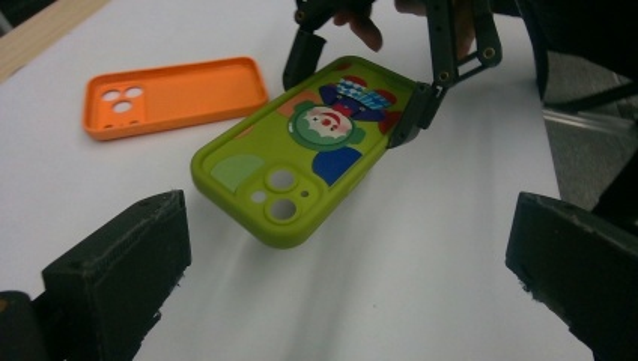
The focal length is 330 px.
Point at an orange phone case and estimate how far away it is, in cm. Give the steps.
Location: (178, 95)
Opposite edges: (84, 110), (262, 82)
Apparent size = sqrt((262 - 84)^2 + (110 - 82)^2) = 180 px
True size: about 15.3 cm
Depth = focal length * true size / apparent size = 330 * 15.3 / 180 = 28.1 cm
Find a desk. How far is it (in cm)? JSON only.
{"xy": [422, 263], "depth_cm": 22.3}
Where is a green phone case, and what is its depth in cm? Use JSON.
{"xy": [301, 154], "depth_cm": 18.0}
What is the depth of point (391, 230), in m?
0.24
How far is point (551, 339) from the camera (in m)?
0.20
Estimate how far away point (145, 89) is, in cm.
30.2
